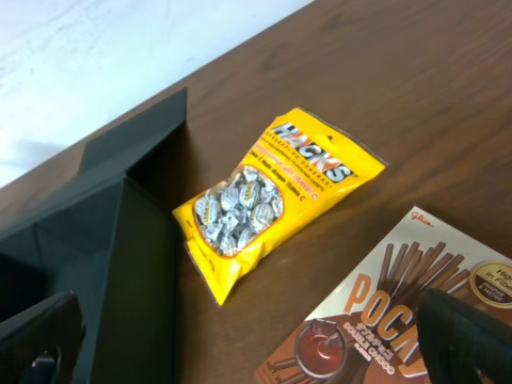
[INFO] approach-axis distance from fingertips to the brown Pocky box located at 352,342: 0.069 m
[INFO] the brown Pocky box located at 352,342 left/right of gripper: Right
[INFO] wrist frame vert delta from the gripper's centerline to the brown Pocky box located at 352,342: Down: 0.087 m
